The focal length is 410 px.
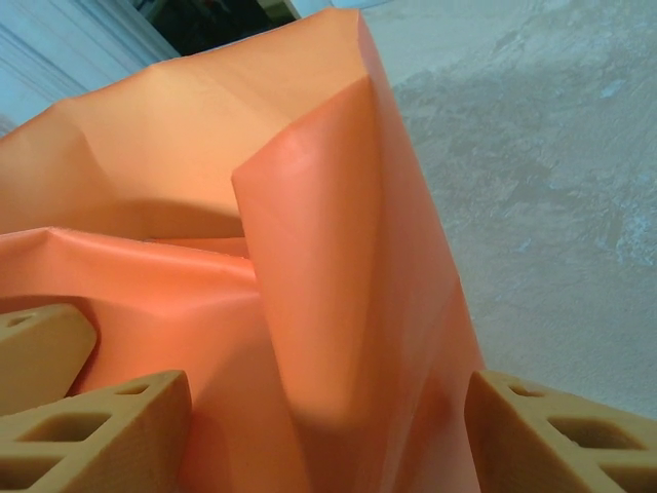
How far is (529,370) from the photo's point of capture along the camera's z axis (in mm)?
203

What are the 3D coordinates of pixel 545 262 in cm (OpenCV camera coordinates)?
(12.2, 1.0, 22.3)

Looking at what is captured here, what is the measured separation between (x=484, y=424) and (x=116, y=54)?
2.446 ft

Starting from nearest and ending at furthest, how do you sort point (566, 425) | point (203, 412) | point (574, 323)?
point (566, 425) < point (203, 412) < point (574, 323)

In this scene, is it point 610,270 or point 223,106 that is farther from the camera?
point 610,270

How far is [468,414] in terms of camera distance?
0.305ft

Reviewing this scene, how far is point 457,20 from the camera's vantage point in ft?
1.176

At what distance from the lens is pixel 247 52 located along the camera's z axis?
0.368 ft

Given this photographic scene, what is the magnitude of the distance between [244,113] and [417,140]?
0.735 ft

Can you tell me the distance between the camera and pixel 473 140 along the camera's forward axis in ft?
0.944

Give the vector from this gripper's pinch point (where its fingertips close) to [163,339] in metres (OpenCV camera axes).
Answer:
(-0.049, -0.006, 0.025)

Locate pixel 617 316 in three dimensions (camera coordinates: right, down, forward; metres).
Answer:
(0.141, 0.035, 0.194)

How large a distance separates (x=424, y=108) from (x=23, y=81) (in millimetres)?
561

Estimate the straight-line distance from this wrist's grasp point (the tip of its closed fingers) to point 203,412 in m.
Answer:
0.033

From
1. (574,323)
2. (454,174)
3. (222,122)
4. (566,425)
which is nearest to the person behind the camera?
(566,425)

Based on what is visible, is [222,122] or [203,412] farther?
[222,122]

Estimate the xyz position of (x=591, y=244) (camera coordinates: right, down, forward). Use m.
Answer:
(0.142, 0.001, 0.215)

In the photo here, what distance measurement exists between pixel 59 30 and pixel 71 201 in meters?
0.601

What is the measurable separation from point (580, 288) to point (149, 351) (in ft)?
0.672

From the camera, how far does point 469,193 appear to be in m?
0.269

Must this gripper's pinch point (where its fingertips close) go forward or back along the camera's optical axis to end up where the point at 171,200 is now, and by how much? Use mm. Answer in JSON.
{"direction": "forward", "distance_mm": 45}

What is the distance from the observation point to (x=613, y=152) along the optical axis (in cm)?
23.1

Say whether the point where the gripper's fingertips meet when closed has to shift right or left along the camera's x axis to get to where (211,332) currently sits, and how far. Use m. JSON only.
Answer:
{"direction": "left", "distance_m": 0.033}

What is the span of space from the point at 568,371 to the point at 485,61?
0.788 ft

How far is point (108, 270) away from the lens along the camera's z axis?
4.91 inches

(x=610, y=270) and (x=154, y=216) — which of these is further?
(x=610, y=270)

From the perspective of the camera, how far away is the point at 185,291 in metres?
0.121
